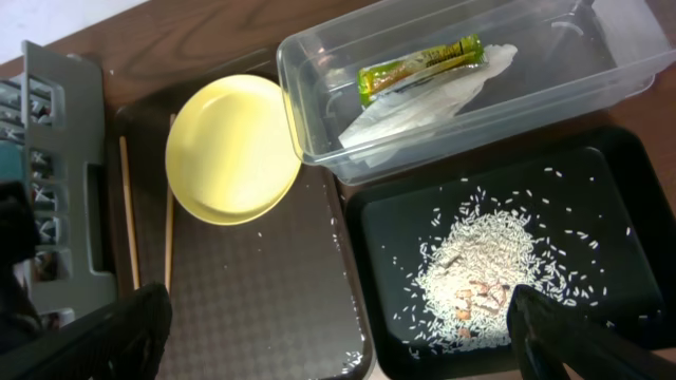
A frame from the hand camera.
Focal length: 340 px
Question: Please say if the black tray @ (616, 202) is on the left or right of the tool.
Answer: right

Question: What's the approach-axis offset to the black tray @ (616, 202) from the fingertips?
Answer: approximately 21.8 cm

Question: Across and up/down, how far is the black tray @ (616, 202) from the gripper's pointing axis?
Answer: right: 26.5 cm; down: 7.4 cm

